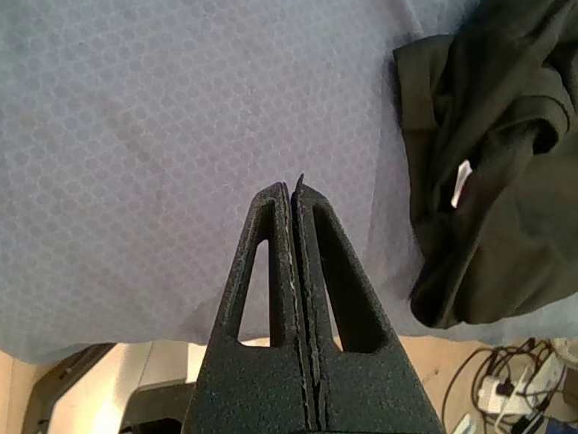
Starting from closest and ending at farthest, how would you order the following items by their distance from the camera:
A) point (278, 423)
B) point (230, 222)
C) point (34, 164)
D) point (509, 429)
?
point (278, 423) < point (34, 164) < point (230, 222) < point (509, 429)

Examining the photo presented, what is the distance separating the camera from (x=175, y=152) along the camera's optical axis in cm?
25.4

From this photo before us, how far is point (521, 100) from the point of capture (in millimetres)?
310

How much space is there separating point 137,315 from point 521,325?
351 mm

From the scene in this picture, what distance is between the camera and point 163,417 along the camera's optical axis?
618 millimetres

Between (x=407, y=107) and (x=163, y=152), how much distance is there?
0.514 ft

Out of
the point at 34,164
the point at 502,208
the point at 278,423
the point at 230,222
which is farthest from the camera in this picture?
the point at 502,208

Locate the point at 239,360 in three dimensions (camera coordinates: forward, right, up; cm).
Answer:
(8.0, -0.8, -2.4)

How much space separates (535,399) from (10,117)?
57.95 inches

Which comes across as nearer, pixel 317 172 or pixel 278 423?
pixel 278 423

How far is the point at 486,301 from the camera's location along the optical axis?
0.33 meters

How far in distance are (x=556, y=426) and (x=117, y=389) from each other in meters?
1.28

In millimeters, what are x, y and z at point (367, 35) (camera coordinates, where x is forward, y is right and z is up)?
(304, 47, 112)

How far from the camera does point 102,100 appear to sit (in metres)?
0.23

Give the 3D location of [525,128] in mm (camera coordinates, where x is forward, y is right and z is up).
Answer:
(314, 146, 55)

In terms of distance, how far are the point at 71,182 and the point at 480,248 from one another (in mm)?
246

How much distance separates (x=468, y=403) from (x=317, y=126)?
1175 millimetres

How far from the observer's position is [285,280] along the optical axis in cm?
9.8

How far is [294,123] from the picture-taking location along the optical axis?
28.4 cm

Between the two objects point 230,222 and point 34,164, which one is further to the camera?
point 230,222

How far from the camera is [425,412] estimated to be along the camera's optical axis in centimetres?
7.7

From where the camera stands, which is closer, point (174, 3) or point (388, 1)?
point (174, 3)

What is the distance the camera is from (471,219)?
30.9 cm
